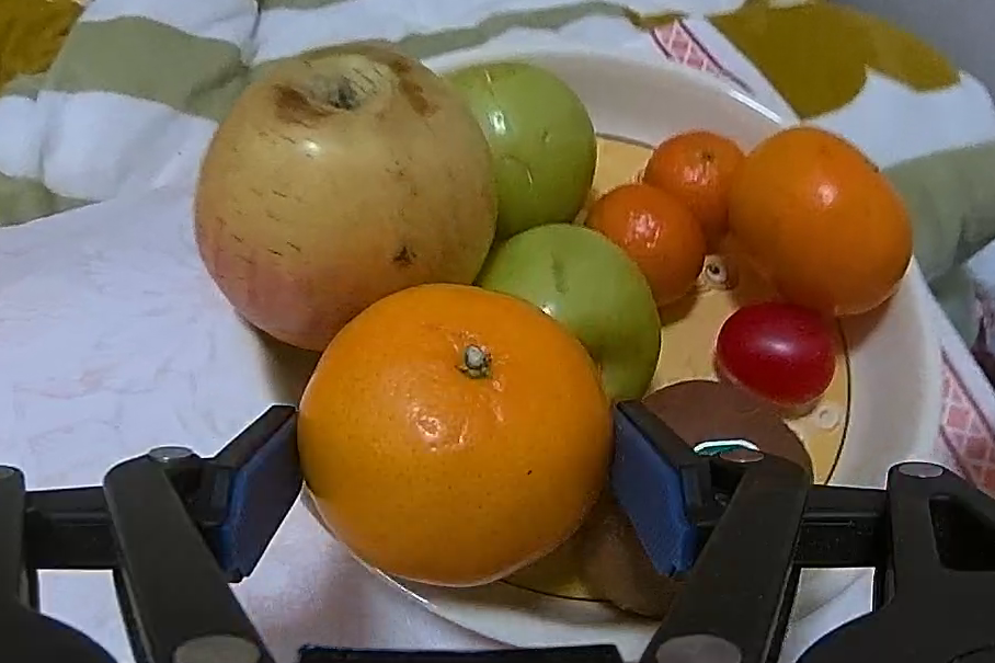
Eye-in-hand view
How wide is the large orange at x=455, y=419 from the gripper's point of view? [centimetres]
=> 6
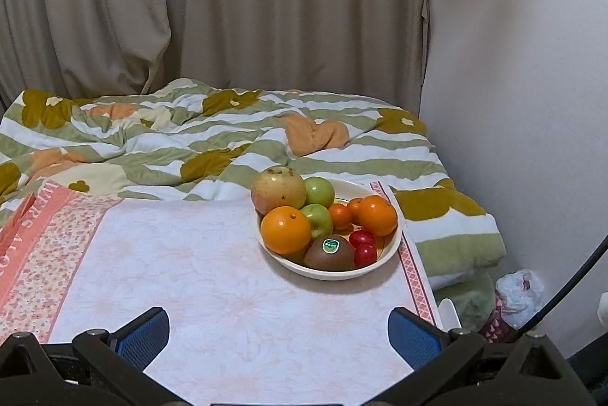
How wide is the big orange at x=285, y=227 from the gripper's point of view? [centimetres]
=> 6
